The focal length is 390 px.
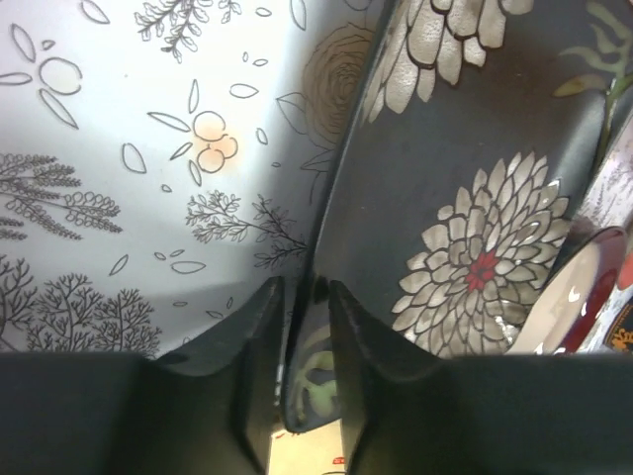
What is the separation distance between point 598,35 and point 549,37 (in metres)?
0.034

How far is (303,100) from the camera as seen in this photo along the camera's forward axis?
124mm

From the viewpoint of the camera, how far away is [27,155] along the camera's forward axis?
0.089m

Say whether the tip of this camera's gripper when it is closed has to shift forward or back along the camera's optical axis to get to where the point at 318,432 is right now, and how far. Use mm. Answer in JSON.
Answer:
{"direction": "forward", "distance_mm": 59}

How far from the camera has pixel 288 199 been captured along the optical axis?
137 millimetres

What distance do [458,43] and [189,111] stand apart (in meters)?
0.096

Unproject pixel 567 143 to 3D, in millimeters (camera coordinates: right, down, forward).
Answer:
(132, -50, 196)

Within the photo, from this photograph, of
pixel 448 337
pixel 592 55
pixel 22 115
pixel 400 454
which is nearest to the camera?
pixel 400 454

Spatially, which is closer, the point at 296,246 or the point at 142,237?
the point at 142,237

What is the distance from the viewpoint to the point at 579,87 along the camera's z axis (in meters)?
0.179

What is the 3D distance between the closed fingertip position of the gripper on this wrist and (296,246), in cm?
1.6

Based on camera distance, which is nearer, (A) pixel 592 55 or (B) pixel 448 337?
(A) pixel 592 55

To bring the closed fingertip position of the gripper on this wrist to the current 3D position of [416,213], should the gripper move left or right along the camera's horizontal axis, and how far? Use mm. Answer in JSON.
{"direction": "right", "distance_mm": 47}

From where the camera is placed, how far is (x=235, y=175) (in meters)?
0.122

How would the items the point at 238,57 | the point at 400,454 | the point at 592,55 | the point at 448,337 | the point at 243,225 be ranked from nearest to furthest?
the point at 400,454 → the point at 238,57 → the point at 243,225 → the point at 592,55 → the point at 448,337

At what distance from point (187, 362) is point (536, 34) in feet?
0.564

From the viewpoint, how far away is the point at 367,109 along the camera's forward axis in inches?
5.05

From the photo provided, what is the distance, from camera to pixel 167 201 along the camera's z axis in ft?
0.370

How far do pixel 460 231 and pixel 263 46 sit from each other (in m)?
0.126

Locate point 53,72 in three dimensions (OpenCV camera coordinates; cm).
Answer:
(-5.7, -3.8, 8.6)

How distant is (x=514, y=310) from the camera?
24.0cm

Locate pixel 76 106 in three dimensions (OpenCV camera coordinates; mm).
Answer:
(-55, -32, 90)

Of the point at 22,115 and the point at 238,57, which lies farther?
the point at 238,57

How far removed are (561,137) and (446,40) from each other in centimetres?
10.1

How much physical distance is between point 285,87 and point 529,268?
190mm

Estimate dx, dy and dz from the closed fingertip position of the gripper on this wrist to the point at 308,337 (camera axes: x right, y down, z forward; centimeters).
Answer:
(0.1, 2.0, 0.3)

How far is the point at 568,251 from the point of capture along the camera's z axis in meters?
0.264
